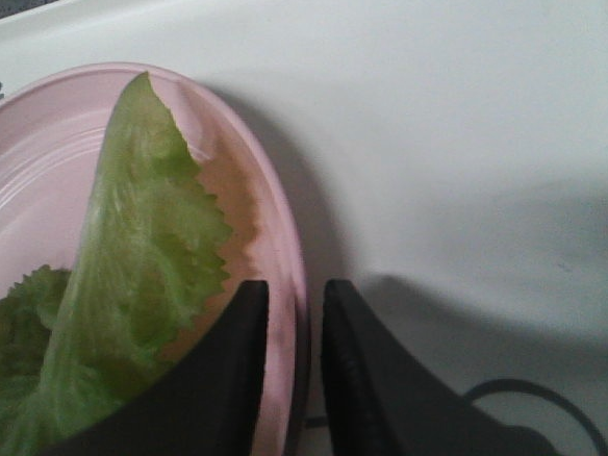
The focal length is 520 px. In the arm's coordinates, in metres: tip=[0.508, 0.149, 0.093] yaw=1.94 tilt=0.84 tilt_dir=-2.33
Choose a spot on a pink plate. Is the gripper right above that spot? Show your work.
Pink plate: at (32, 148)
Where the gripper would land: (343, 333)
Offset right in the image ≈ -0.132 m
Offset up in the image ≈ 0.079 m
Image right, in the arm's axes = (cos(yaw), sin(yaw)) = (cos(1.94), sin(1.94)) = (-0.361, 0.933)
Image up, in the arm's axes = (-sin(yaw), cos(yaw)) = (-0.933, -0.361)
Move = offset right × image right + offset up × image up = -0.132 × (-0.361, 0.933) + 0.079 × (-0.933, -0.361) = (-0.026, -0.152) m
Goal = tip + move = (0.508, 0.149) + (-0.026, -0.152) = (0.482, -0.003) m
Length of the move = √((-0.026)² + (-0.152)²) = 0.154 m
Lined up (within 0.02 m)? 0.154 ≥ 0.02, so no
